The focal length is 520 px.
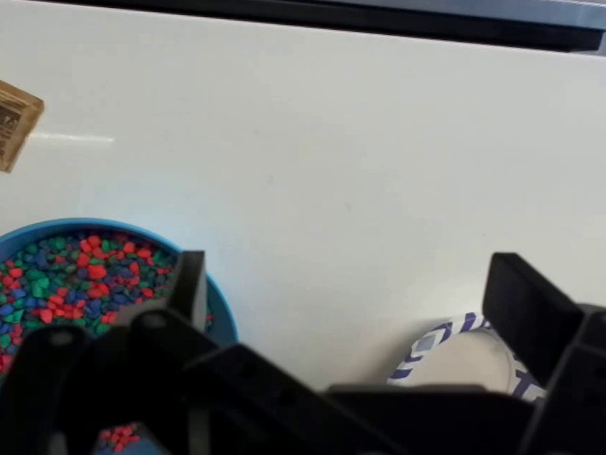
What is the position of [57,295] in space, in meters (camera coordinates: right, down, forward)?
(-0.146, 0.041, 0.297)

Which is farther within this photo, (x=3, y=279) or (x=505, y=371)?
(x=505, y=371)

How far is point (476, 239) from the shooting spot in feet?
1.342

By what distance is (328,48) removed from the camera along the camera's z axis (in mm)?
339

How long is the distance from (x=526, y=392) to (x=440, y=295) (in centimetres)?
11.1

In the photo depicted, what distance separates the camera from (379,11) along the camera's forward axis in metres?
0.389

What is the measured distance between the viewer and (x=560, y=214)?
42.1 cm

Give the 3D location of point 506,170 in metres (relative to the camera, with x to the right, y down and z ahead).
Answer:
(0.147, -0.042, 0.398)

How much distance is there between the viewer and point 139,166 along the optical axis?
0.329m

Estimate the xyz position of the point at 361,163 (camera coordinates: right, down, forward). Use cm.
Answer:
(4.0, -4.4, 36.8)

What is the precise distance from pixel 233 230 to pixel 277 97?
9.5 cm

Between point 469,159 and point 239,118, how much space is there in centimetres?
16.9

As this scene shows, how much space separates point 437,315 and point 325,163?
15.4cm

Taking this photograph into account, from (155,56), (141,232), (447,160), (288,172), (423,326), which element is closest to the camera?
(141,232)

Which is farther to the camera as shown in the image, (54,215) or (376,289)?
(376,289)

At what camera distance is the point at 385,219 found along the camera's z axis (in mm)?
385

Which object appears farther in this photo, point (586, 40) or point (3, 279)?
point (586, 40)

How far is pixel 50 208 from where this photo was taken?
0.322m

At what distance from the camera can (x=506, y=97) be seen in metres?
0.382

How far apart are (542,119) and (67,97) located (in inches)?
12.85

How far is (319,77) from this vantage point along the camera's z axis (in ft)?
1.127

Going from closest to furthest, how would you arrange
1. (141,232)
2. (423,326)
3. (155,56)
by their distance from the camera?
(141,232) < (155,56) < (423,326)

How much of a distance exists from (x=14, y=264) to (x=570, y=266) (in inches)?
15.97
